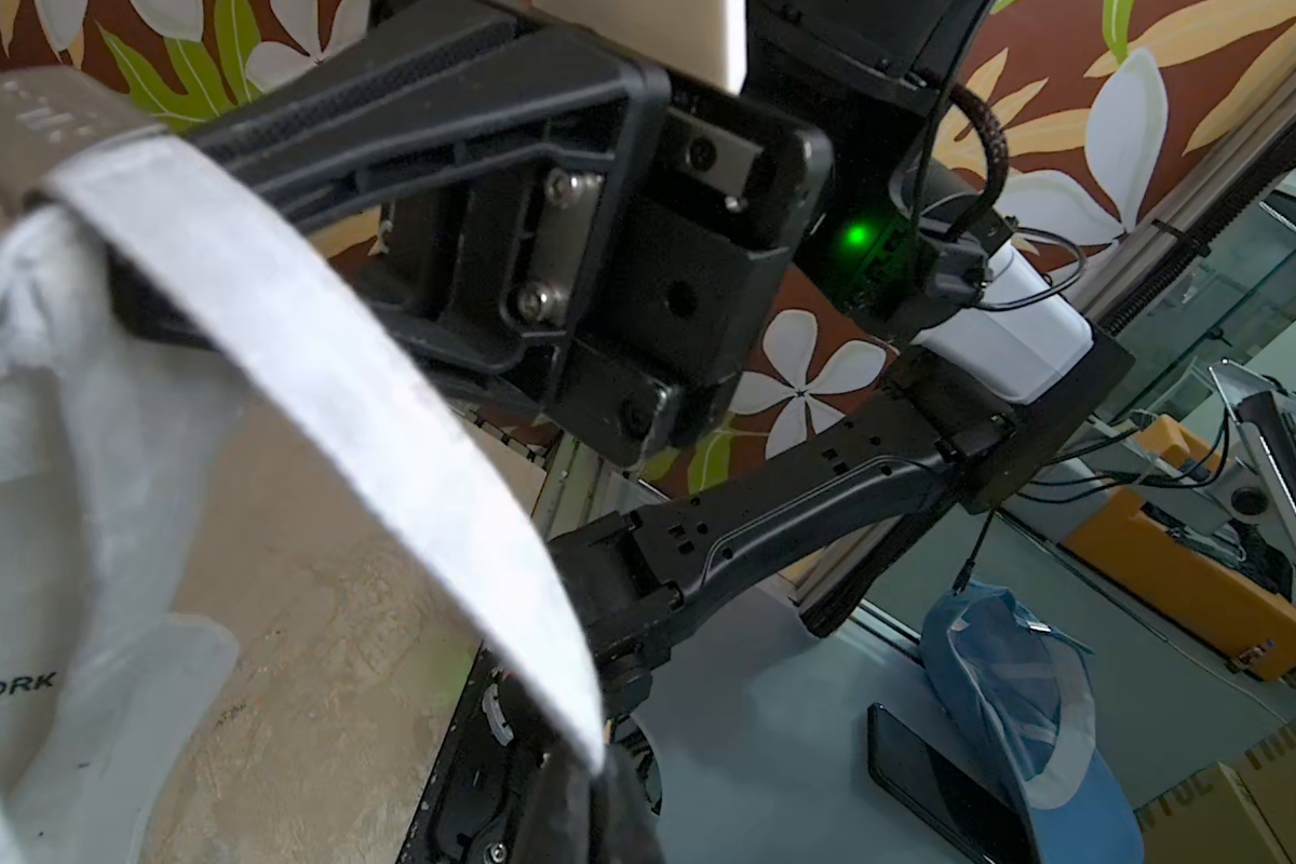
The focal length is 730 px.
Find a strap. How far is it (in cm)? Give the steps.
Position in the image: (210, 242)
Edges: (111, 146), (591, 658)
Apparent size = sqrt((591 - 111)^2 + (658 - 146)^2) = 702 px
Physical size: about 7.7 cm
Depth = focal length * physical size / apparent size = 730 * 7.7 / 702 = 8.0 cm
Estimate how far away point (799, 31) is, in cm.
18.5
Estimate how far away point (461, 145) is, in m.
0.113
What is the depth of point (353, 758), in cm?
40.2
